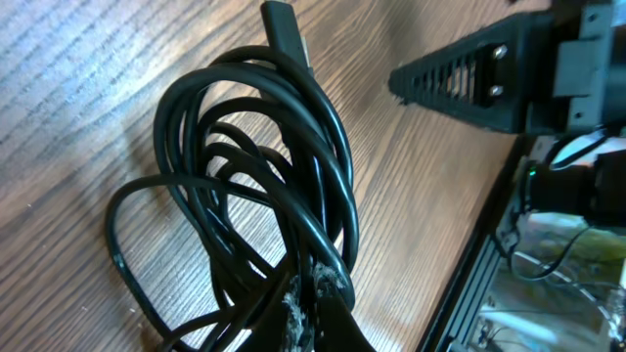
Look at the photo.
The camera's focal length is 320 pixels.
I need to know which is nearer the camera, pixel 54,250 or pixel 335,217. -> pixel 335,217
I'd like the distance from the camera to pixel 72,232. Give it in cm. Number only. -> 15.7
Depth check: which is nearer the camera, pixel 468,41 or pixel 514,325? -> pixel 468,41
Checking: how far is pixel 319,157 from my camera right now? Give it in cm. Number only. -> 9.6
Quick check: how far is pixel 72,232 from pixel 514,325? Give it in cm. Number only. -> 167.5
distance camera pixel 341,35
Give it in cm. Number only. -> 24.8
